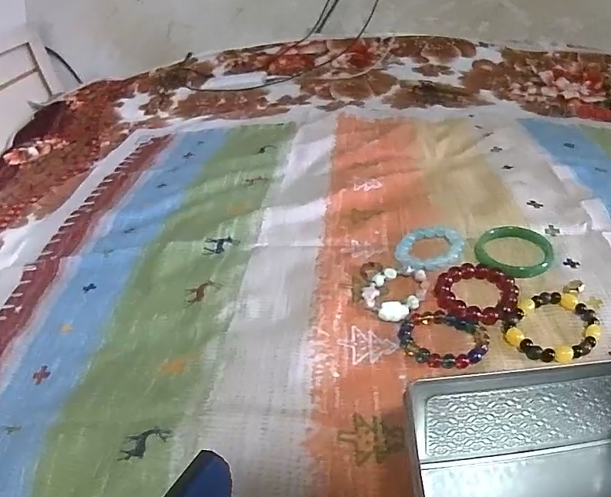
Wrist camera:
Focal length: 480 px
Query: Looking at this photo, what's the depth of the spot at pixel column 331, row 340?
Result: About 33.4 cm
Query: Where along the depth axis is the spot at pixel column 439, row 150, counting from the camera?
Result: About 63.7 cm
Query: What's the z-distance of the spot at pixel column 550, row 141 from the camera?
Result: About 66.9 cm
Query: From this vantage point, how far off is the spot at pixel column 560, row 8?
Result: About 96.7 cm
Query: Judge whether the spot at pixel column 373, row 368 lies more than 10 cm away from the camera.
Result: Yes
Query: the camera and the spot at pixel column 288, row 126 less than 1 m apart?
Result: Yes
